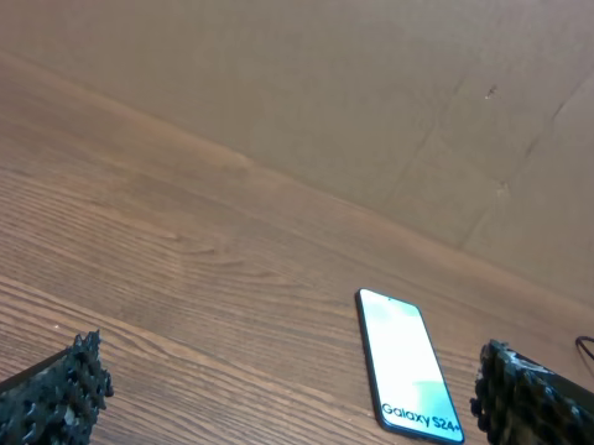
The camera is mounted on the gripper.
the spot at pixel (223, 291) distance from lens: 0.36 metres
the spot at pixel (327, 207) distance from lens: 0.59 metres
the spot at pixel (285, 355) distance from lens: 0.32 metres
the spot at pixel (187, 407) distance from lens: 0.26 metres
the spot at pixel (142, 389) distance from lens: 0.25 metres
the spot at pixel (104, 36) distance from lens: 0.56 metres
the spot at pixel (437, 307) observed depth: 0.48 metres
